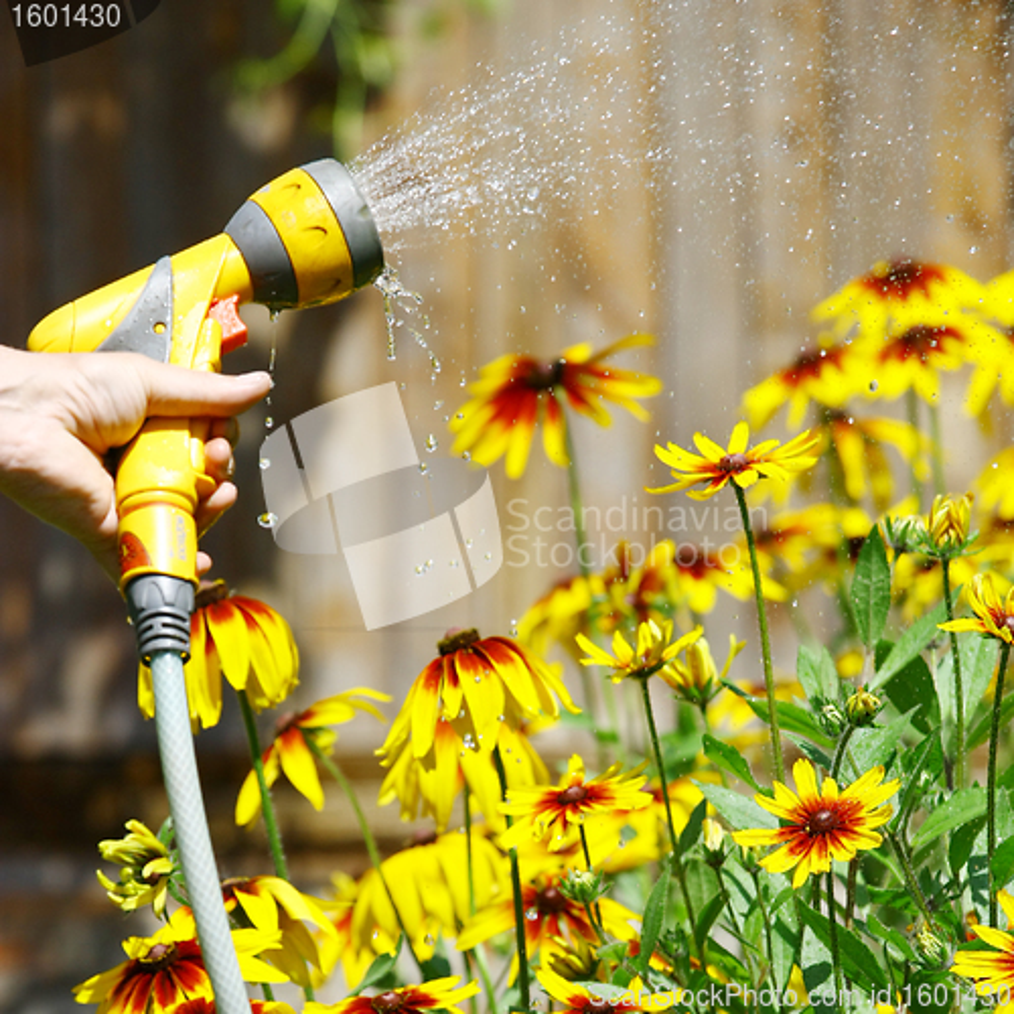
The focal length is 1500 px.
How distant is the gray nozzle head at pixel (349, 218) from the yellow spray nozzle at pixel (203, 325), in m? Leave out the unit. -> 0.082
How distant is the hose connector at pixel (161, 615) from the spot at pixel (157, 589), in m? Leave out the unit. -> 0.011
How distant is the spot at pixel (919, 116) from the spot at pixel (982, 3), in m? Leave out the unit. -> 0.091
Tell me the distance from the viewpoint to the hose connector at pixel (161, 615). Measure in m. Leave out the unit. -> 0.600
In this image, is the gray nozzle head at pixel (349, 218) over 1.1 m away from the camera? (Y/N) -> N.
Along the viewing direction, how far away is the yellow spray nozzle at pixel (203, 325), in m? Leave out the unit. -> 0.674
